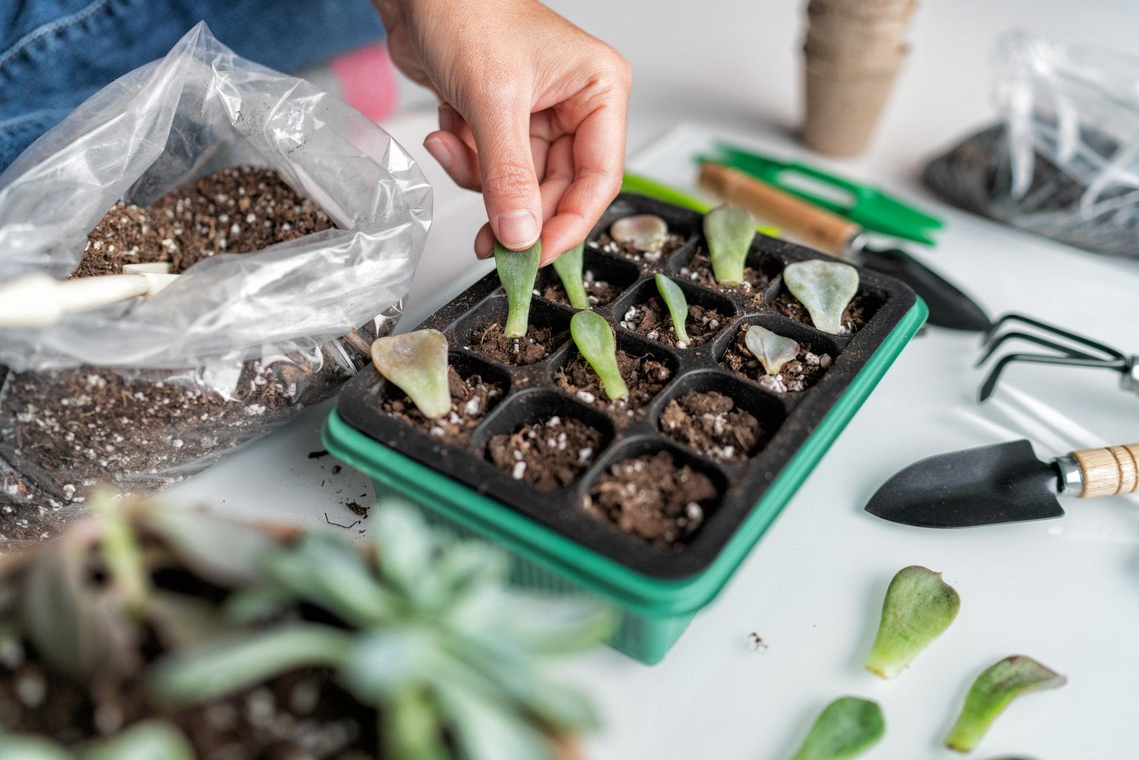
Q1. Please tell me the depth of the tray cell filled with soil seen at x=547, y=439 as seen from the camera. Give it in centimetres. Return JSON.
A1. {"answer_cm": 36.2}

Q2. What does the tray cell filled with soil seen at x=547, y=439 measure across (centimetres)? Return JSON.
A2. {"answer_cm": 4.1}

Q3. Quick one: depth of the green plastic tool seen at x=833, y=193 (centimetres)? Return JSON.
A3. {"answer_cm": 60.0}

